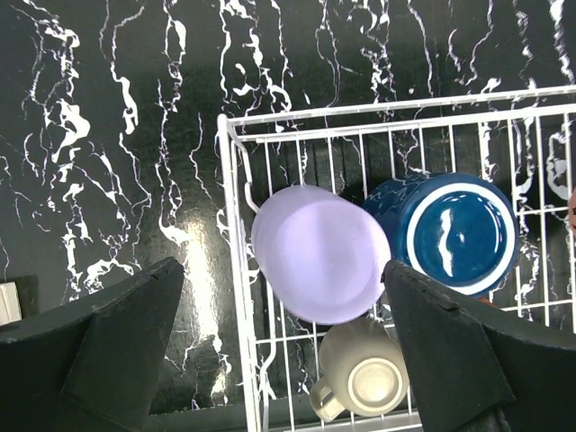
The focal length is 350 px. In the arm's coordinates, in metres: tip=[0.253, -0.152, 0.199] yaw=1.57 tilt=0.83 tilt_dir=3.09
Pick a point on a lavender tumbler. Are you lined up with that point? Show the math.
Lavender tumbler: at (319, 253)
Going straight down, the gripper lands at: (282, 258)
Error right in the picture ~ 0.018 m
Error up in the picture ~ 0.002 m
Picture right, in the arm's axes = (cos(yaw), sin(yaw)) = (cos(1.57), sin(1.57)) = (0.001, 1.000)
Picture up, in the arm's axes = (-sin(yaw), cos(yaw)) = (-1.000, 0.001)
Move = error right * picture right + error up * picture up = 0.018 * (0.001, 1.000) + 0.002 * (-1.000, 0.001) = (-0.002, 0.018) m
Goal = tip + move = (0.253, -0.152) + (-0.002, 0.018) = (0.251, -0.134) m
Distance to move = sqrt((-0.002)**2 + 0.018**2) = 0.018 m
Lined up (within 0.02 m)? 0.018 < 0.02, so yes
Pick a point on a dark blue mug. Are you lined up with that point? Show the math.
Dark blue mug: at (450, 232)
Going straight down, the gripper lands at: (282, 258)
Error right in the picture ~ 0.107 m
Error up in the picture ~ 0.009 m
Picture right, in the arm's axes = (cos(yaw), sin(yaw)) = (cos(1.57), sin(1.57)) = (0.001, 1.000)
Picture up, in the arm's axes = (-sin(yaw), cos(yaw)) = (-1.000, 0.001)
Move = error right * picture right + error up * picture up = 0.107 * (0.001, 1.000) + 0.009 * (-1.000, 0.001) = (-0.009, 0.107) m
Goal = tip + move = (0.253, -0.152) + (-0.009, 0.107) = (0.244, -0.045) m
Distance to move = sqrt((-0.009)**2 + 0.107**2) = 0.107 m
Lined up (within 0.02 m)? 0.107 >= 0.02, so no
